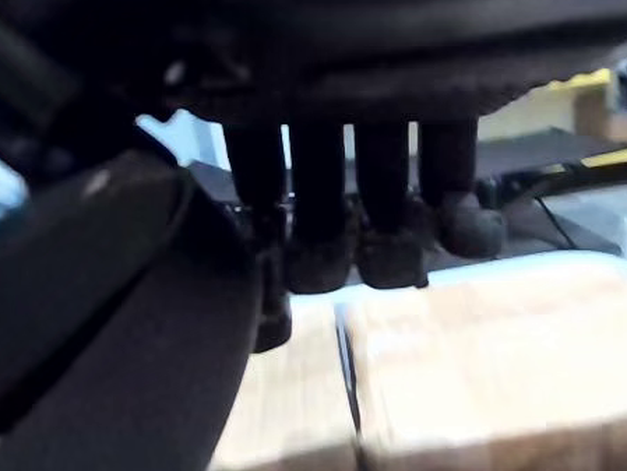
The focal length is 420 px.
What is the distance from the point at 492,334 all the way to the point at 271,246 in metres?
0.236

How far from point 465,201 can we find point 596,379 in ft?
0.644

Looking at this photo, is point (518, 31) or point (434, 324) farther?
point (434, 324)

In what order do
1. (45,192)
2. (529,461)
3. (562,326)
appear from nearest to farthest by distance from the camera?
(45,192) → (529,461) → (562,326)

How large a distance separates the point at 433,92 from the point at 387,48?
13mm

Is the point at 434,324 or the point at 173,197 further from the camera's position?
the point at 434,324

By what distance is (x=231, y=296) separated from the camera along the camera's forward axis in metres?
0.069

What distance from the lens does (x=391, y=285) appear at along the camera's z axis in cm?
10.8

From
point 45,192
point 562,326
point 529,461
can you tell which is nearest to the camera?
point 45,192

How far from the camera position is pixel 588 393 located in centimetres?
23.3

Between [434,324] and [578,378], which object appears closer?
[578,378]

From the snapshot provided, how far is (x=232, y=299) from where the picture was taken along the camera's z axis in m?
0.069

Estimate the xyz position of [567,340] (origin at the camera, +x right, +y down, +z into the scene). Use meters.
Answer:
(0.158, 0.065, 0.270)

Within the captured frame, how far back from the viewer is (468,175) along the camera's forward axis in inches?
4.25

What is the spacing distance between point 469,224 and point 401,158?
0.024m

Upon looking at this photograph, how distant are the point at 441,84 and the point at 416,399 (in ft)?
0.730

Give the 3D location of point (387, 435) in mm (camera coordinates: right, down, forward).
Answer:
(39, 105, 230)

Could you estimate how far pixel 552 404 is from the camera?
9.08 inches

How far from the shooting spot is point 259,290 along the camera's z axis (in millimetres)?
79

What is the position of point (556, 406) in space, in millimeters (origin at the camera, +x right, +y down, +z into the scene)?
(127, 89, 229)

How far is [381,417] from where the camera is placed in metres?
0.241

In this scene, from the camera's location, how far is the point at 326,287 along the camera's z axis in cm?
10.2
